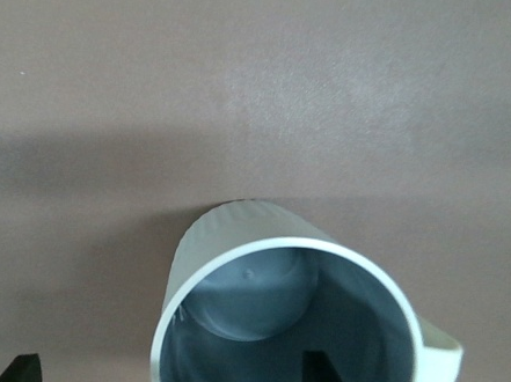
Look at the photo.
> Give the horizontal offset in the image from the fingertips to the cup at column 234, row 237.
right 2.1 cm
